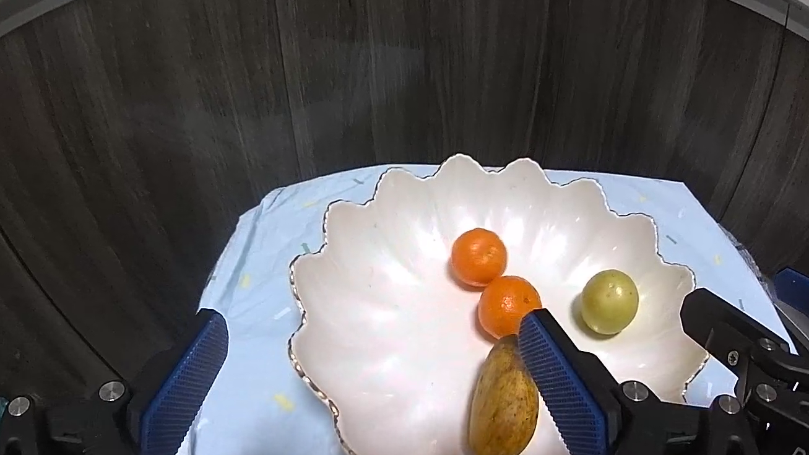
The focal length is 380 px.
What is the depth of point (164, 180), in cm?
38.4
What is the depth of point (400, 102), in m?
0.489
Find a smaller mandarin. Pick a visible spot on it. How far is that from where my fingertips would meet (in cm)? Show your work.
Where the fingertips would meet: pixel (372, 305), depth ~ 13.1 cm
Smaller mandarin: pixel (478, 256), depth ~ 27.8 cm
Ahead = object depth - fingertip depth = 27.8 - 13.1 = 14.7 cm
Right of the fingertips ~ 8.0 cm
Down from the fingertips ~ 0.3 cm
Straight-line distance = sqrt(ahead**2 + right**2 + down**2) = sqrt(14.7**2 + 8.0**2 + 0.3**2) = 16.7 cm
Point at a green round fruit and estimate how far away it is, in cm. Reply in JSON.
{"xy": [609, 298], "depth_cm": 22.2}
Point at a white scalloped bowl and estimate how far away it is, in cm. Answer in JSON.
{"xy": [389, 346], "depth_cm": 25.2}
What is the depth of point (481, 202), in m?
0.321
